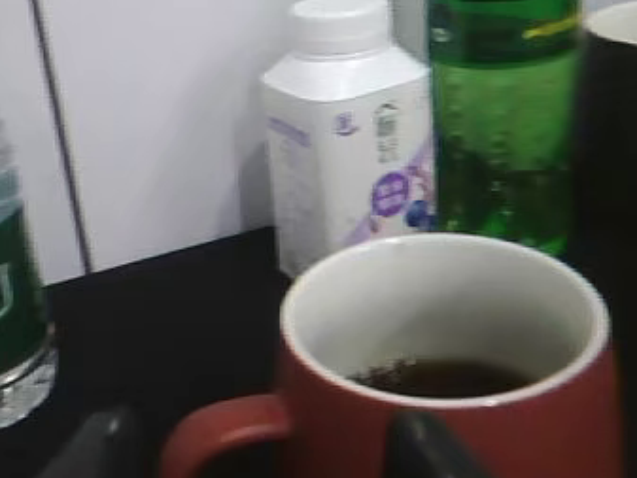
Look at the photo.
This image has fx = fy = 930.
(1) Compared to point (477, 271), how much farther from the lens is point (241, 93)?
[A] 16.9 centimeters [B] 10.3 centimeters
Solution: [A]
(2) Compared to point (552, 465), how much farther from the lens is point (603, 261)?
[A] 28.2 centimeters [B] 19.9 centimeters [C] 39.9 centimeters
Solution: [B]
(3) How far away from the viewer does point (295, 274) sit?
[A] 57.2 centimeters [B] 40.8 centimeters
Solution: [B]
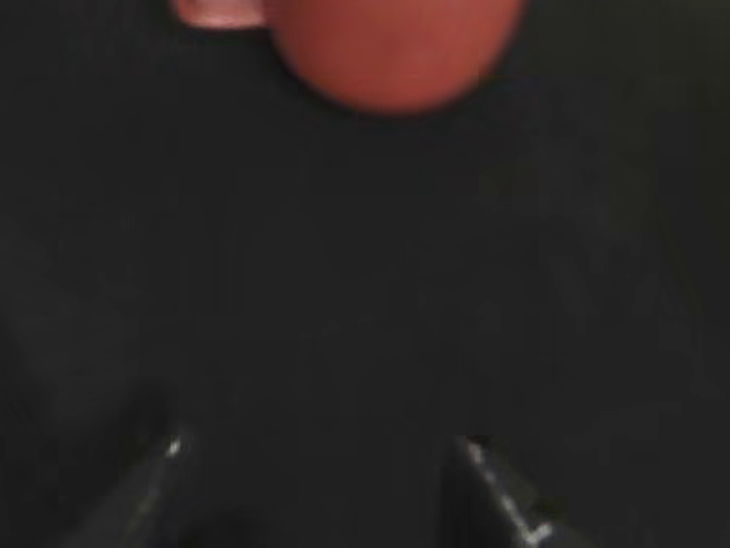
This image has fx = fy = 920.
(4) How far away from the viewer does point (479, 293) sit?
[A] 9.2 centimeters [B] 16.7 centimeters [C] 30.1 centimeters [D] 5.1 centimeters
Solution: [C]
